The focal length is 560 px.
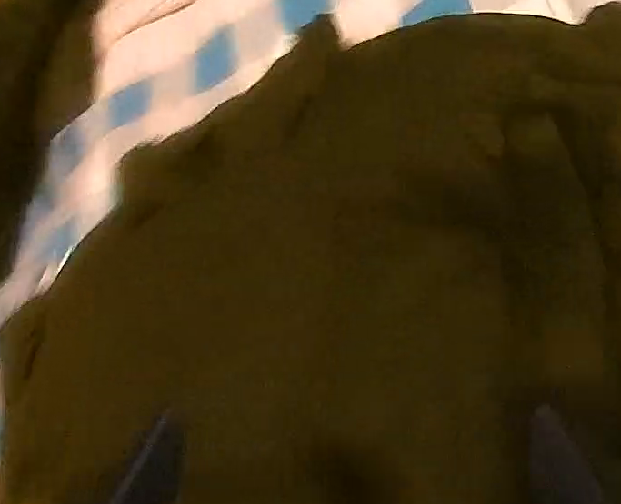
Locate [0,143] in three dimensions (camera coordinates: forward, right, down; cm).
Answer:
(68.6, -43.5, -15.2)

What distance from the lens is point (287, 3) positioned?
46.8cm

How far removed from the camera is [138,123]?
53.9 cm

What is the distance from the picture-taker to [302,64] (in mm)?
366

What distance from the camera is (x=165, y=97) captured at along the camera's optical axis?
1.759 feet

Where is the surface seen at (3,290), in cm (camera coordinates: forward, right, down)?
(67.6, -41.8, 4.8)

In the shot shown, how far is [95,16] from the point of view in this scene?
66.1 centimetres

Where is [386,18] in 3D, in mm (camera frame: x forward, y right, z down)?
(377, 52, -169)

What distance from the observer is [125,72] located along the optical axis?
1.931 feet

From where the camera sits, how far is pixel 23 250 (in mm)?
702

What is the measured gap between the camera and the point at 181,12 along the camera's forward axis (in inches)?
23.54

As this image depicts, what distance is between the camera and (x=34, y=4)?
0.668 metres
